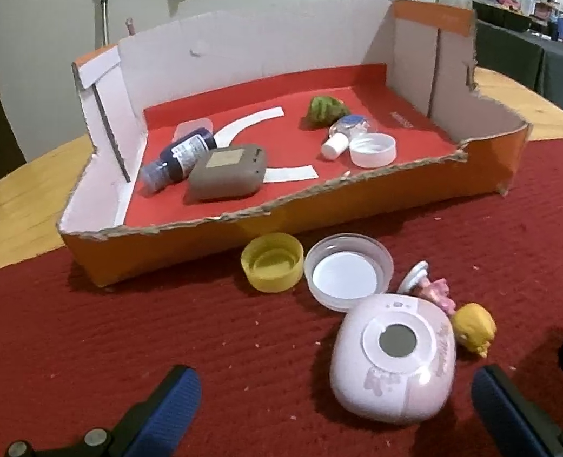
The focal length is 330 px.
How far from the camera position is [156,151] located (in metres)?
0.288

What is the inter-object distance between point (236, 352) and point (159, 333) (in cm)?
4.2

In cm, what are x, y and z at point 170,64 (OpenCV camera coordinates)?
(-11.2, -16.0, 28.4)

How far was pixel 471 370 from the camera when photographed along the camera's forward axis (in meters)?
0.113

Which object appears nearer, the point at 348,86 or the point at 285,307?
the point at 285,307

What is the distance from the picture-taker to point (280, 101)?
1.065 feet

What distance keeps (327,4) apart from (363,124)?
0.493ft

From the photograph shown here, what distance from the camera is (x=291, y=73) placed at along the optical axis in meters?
0.314

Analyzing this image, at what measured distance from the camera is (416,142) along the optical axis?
0.236m

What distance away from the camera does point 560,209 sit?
0.573 ft

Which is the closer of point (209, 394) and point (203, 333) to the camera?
point (209, 394)

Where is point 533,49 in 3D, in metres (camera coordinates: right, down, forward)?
(0.623, -0.512, 0.594)

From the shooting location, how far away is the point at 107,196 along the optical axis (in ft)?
0.694

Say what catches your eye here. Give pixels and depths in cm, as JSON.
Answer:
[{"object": "cardboard box", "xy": [389, 201], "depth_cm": 17.2}, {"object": "red cloth", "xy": [65, 357], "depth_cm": 14.5}]

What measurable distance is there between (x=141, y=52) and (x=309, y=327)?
0.290 metres

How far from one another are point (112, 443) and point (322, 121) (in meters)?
0.275

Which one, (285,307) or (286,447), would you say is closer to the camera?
(286,447)

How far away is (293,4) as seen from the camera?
0.887 feet
